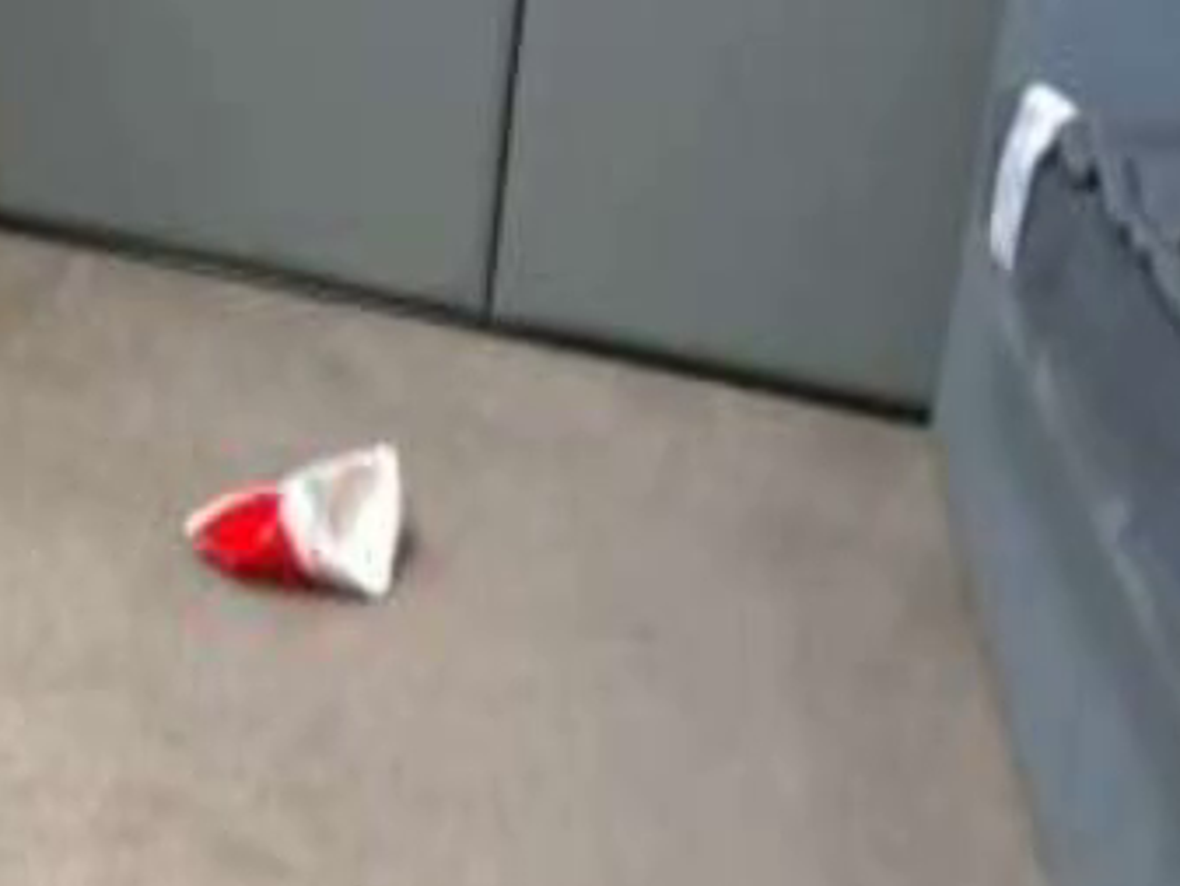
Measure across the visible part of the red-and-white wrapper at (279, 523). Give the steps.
Actual size ≈ 13.8 cm
Opposite edges: (187, 523), (400, 523)
Size in pixels = 400 − 187 = 213 px
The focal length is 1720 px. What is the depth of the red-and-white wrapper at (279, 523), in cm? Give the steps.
Distance from the camera = focal length × actual size / size in pixels = 1720 × 13.8 / 213 = 111.4 cm
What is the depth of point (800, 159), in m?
1.433
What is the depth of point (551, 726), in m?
1.008
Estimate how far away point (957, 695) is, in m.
1.108
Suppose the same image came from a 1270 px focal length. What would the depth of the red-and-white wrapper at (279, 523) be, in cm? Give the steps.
Distance from the camera = focal length × actual size / size in pixels = 1270 × 13.8 / 213 = 82.3 cm
